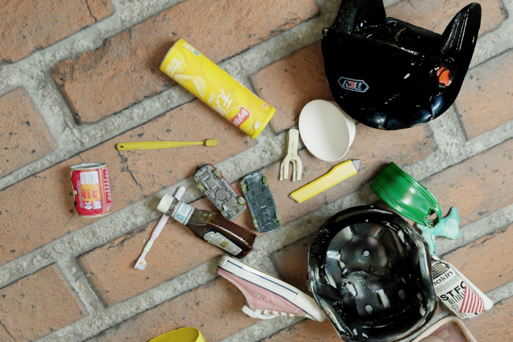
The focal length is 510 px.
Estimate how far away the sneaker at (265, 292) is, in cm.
100.5
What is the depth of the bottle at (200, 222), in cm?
97.5
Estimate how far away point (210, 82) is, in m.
0.886
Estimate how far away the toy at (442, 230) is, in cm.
103.7
